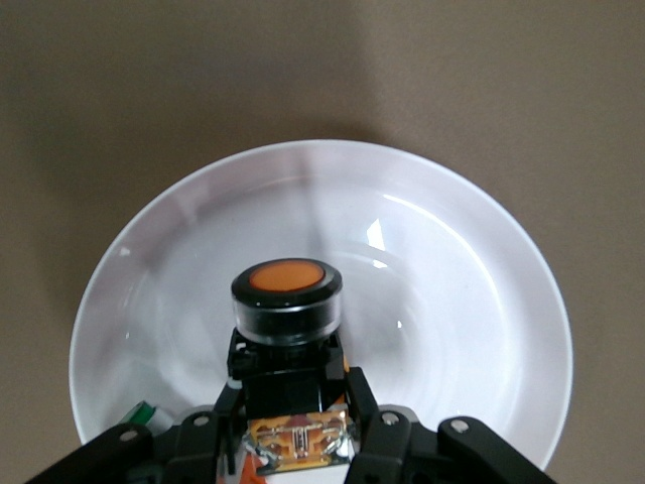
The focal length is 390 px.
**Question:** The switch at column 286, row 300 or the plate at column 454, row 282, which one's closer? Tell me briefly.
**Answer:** Pretty sure it's the switch.

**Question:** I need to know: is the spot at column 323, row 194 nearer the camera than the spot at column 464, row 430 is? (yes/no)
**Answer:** no

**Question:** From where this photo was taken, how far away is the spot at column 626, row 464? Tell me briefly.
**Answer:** Close to 17.7cm.

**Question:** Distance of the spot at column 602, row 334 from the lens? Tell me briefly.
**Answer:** That's 16.4cm.

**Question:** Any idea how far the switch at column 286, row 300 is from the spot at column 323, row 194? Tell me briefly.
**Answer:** Somewhere around 4.7cm.

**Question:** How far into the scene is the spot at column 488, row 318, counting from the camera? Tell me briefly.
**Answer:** Roughly 15.4cm from the viewpoint.

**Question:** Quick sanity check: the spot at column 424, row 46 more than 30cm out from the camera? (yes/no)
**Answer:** no

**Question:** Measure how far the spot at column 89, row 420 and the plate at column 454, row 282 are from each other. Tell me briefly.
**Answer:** I get 14.8cm.

